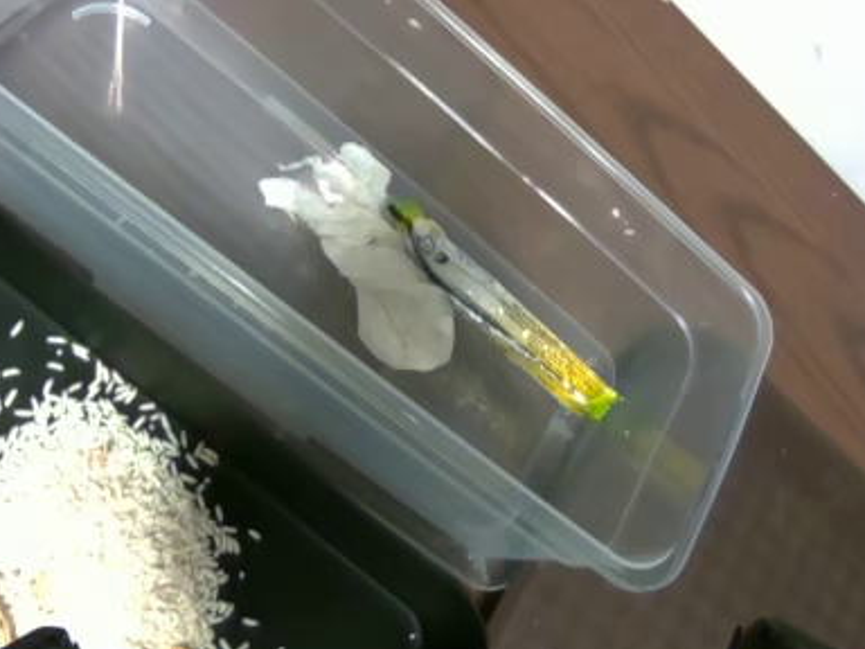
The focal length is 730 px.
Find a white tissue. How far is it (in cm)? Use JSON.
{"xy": [334, 199], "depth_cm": 30.0}
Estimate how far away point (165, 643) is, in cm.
26.9
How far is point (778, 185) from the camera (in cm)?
46.6
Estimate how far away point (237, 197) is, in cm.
32.2
